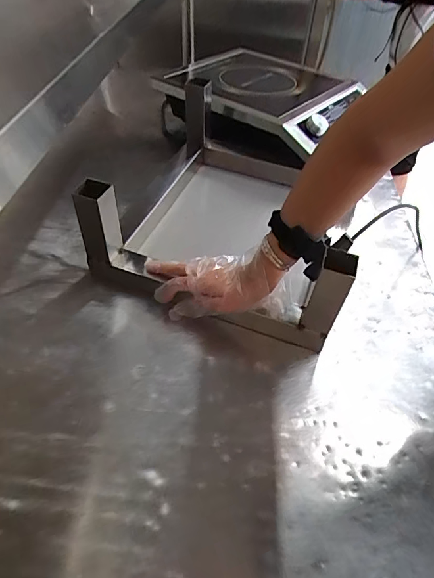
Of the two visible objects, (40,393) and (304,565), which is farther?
(40,393)

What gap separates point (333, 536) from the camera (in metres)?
0.393

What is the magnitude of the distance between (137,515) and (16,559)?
0.105m

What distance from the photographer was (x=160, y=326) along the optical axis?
0.567 m

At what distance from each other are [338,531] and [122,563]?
20.1cm

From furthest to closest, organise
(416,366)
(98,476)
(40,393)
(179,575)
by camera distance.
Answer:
(416,366) → (40,393) → (98,476) → (179,575)

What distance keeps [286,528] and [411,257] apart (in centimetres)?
47.6

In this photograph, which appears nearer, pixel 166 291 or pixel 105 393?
pixel 105 393

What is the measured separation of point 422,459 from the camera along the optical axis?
17.76 inches

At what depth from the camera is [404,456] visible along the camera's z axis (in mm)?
453

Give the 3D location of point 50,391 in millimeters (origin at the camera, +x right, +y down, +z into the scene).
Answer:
(-193, 118, 482)

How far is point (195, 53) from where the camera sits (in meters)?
1.231

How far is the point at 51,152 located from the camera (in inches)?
28.20

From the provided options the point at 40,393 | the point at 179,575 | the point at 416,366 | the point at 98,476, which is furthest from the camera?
the point at 416,366

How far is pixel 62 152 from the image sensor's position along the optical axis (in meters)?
0.743

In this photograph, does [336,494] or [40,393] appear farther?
[40,393]

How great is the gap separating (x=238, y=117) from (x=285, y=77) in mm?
176

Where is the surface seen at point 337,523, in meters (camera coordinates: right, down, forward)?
(0.117, 0.226, 0.402)

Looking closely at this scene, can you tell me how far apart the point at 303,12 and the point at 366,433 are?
1.802 meters

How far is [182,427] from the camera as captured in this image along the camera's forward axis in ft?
1.522

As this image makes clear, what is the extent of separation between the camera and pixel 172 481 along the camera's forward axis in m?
0.417

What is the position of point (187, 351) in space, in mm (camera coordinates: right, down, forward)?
(-38, 81, 540)

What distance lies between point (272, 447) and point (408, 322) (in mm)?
285
